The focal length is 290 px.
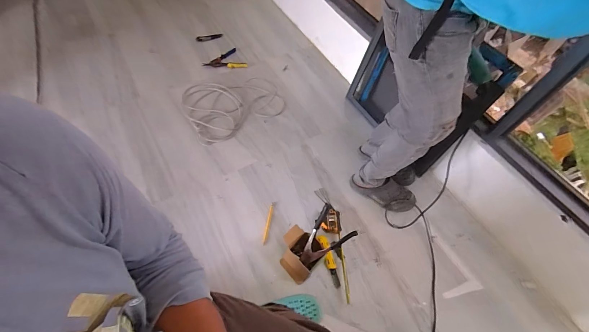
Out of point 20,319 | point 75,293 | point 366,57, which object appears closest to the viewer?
point 20,319

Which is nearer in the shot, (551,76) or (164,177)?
(551,76)

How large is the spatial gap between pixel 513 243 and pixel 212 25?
213.7 centimetres

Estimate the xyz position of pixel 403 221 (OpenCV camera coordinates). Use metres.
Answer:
(0.452, 0.229, 1.190)

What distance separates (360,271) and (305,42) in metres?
1.47

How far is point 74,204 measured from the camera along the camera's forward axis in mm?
199

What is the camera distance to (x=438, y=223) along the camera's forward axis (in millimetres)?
1236

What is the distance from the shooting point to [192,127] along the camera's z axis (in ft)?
4.55

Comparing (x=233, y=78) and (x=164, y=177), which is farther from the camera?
(x=233, y=78)

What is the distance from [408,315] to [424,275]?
0.17 meters

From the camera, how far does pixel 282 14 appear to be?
2.11 metres

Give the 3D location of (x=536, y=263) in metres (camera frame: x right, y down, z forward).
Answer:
(0.888, 0.357, 1.056)

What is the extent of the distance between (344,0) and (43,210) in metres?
1.75

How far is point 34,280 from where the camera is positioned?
187 millimetres

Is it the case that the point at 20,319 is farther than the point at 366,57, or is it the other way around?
the point at 366,57

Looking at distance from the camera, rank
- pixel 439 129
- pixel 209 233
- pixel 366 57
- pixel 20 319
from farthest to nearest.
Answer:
pixel 366 57 > pixel 209 233 > pixel 439 129 > pixel 20 319

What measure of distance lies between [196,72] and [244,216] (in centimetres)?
91.4

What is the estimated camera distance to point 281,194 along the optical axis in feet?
4.08

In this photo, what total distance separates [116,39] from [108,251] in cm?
191.8

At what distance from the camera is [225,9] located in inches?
81.85

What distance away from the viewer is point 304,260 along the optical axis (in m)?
1.03

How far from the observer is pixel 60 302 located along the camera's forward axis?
0.20 metres

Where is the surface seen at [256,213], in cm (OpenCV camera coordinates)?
(-15.7, 19.4, 118.0)
